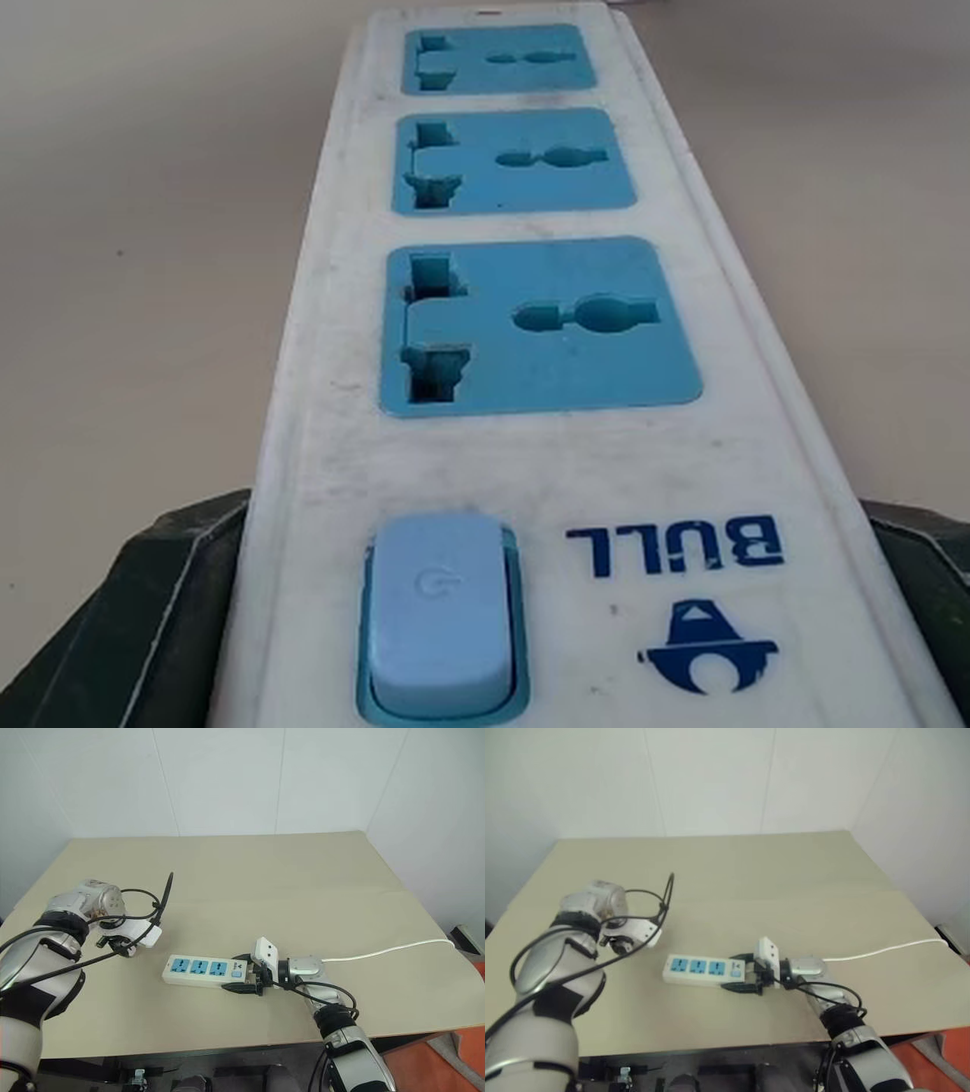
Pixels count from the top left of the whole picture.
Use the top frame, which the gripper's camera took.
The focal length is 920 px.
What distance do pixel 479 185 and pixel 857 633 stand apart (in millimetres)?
84

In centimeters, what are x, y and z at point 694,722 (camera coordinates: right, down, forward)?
(1.5, 2.6, 6.5)

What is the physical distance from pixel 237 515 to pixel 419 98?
97mm

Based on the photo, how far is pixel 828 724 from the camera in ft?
0.21

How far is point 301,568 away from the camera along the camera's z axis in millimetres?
77

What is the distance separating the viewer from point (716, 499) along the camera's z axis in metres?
0.08

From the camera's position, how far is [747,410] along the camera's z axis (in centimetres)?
9.2

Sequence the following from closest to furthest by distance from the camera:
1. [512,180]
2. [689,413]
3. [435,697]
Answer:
[435,697]
[689,413]
[512,180]

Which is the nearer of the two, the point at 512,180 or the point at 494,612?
the point at 494,612

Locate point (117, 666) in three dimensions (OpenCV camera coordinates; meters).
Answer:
(-0.026, 0.021, 0.062)

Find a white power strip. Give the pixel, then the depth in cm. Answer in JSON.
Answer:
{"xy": [582, 573], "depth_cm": 7.6}

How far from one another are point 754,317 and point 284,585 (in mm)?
62

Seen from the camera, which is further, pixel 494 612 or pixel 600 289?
pixel 600 289

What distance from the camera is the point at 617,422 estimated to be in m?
0.09

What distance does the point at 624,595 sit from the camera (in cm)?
7.4

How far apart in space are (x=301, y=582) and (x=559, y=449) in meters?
0.03

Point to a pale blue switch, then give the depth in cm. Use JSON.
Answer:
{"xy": [440, 621], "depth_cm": 6.9}

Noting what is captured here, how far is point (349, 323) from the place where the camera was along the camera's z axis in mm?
107

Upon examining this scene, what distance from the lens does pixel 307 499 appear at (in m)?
0.08
